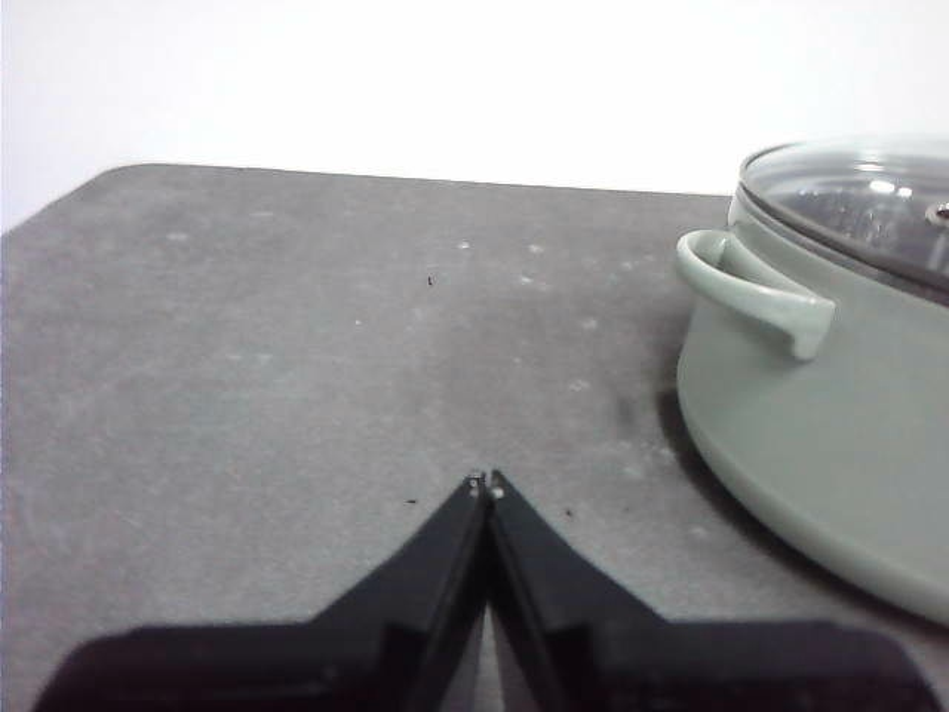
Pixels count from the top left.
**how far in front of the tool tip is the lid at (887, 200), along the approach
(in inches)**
9.8 inches

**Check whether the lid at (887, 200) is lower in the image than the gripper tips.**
No

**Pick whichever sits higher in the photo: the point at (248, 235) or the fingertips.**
The point at (248, 235)

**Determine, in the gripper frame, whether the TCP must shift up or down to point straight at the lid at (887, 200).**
Up

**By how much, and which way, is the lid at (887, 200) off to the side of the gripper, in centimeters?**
Right by 21.2 centimeters

